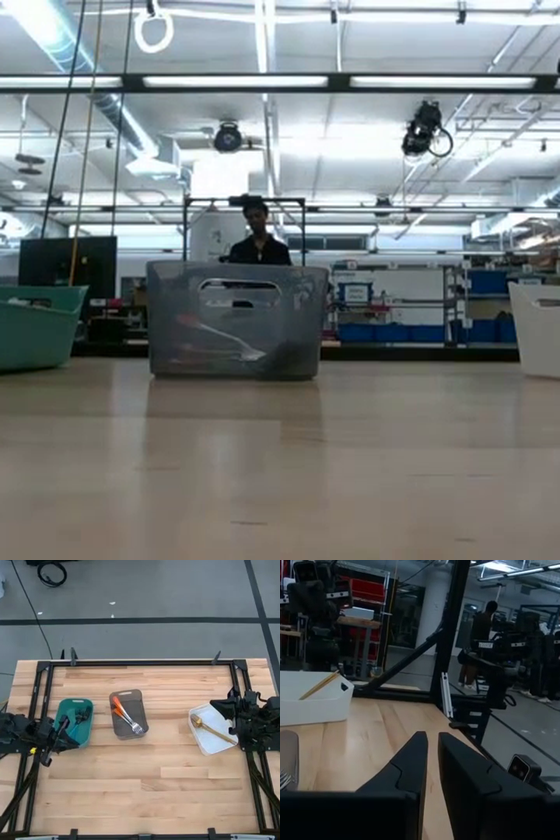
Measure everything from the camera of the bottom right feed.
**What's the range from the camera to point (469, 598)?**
16.9 ft

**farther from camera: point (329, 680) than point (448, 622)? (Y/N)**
N

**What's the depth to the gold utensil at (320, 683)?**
2.0 ft

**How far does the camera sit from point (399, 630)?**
17.0 ft

